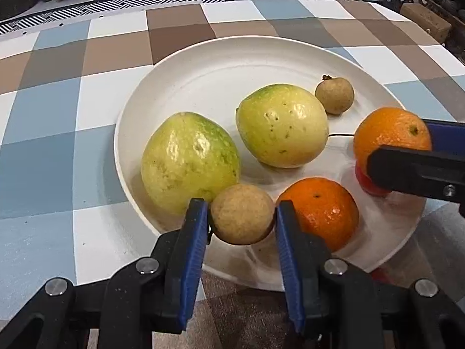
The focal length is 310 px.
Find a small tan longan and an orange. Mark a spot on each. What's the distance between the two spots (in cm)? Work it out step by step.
Small tan longan: at (243, 221), depth ≈ 11.6 cm
Orange: at (322, 213), depth ≈ 14.8 cm
Difference across the image ≈ 4.1 cm
Depth difference = 14.8 − 11.6 = 3.2 cm
Distance = √(difference across the image² + depth difference²) = √(4.1² + 3.2²) = 5.2 cm
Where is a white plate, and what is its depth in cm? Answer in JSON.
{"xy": [201, 67], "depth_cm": 24.8}
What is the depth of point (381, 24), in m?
0.406
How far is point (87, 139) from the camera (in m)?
0.214
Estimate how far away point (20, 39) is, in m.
0.300
